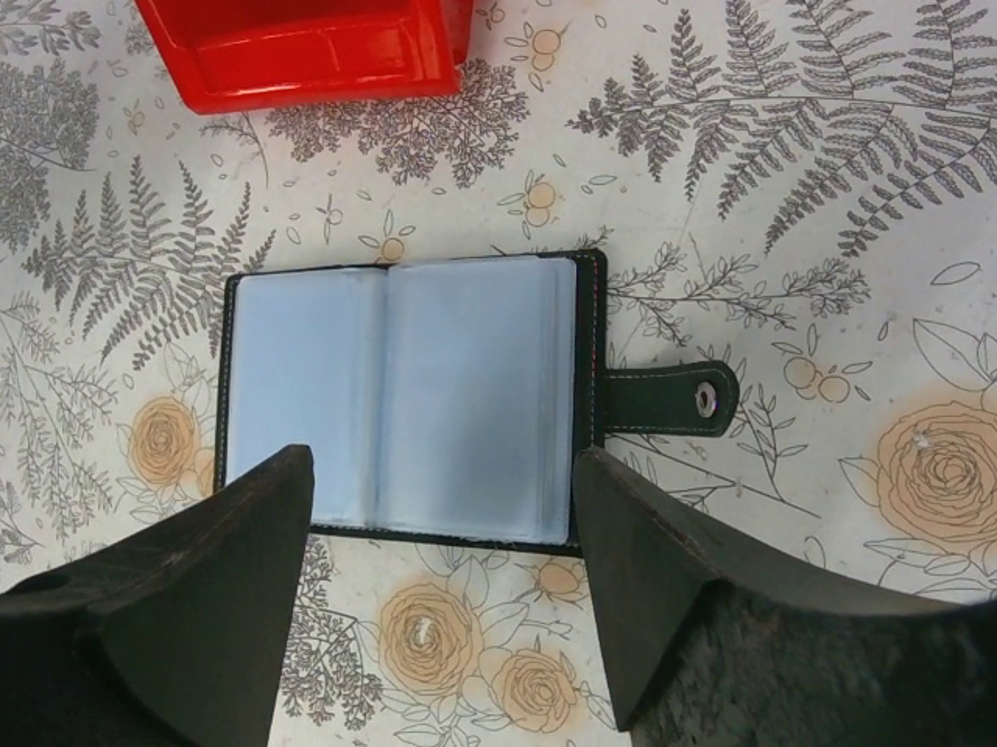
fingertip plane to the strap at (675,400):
0.049 m
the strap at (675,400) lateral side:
right
